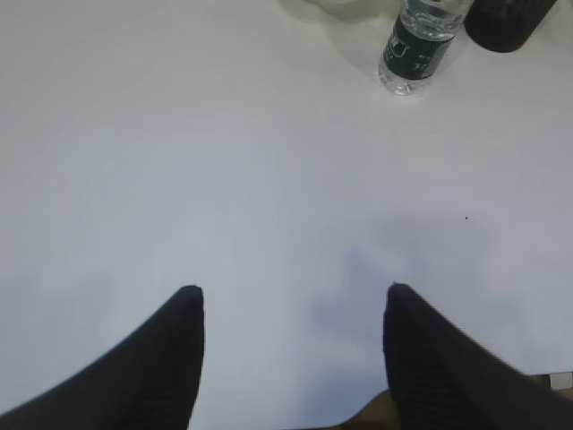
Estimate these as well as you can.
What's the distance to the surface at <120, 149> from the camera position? ~0.436 m
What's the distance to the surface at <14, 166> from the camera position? ~0.419 m
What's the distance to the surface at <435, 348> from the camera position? ~0.086 m
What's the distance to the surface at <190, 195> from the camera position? ~0.422 m
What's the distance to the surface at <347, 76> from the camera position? ~0.497 m
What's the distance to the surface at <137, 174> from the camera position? ~0.426 m
